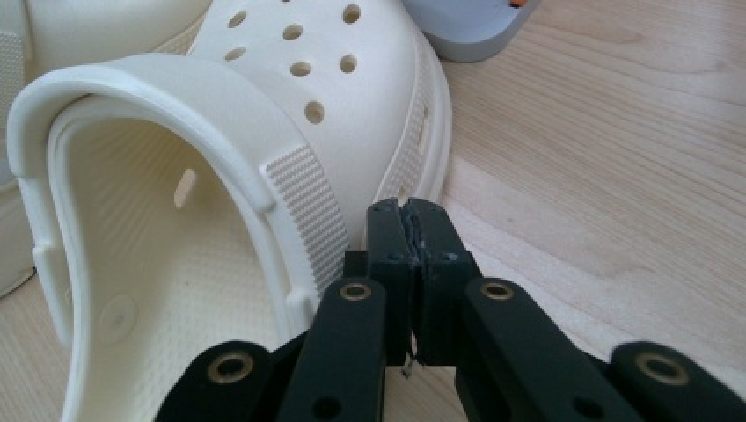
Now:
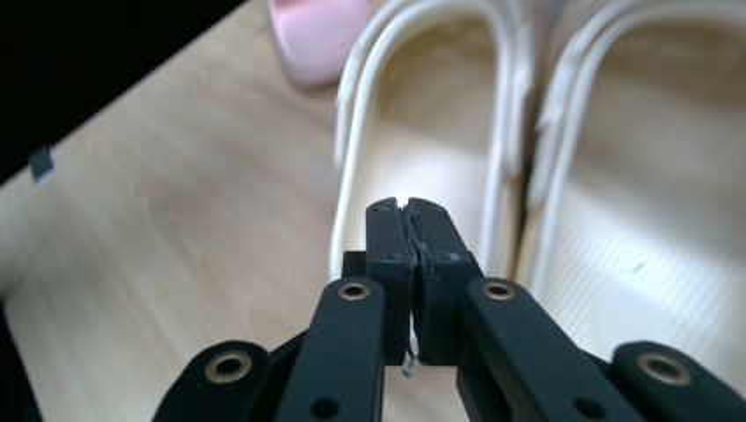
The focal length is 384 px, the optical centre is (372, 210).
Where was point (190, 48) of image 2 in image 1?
out of view
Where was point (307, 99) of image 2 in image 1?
out of view
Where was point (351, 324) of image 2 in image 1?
on the gripper
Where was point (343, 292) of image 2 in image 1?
on the gripper
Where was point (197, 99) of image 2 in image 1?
out of view
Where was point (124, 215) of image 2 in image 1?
out of view
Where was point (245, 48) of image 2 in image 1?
out of view
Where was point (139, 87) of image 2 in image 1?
out of view
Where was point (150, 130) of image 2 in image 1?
out of view
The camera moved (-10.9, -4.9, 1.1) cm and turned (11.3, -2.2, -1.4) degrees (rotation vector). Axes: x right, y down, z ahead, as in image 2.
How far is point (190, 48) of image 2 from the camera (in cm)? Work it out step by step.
In image 1: out of view, so can't triangulate
Depth ≈ 43.1 cm
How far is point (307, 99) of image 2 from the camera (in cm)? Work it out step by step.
In image 1: out of view, so can't triangulate
Depth ≈ 32.8 cm
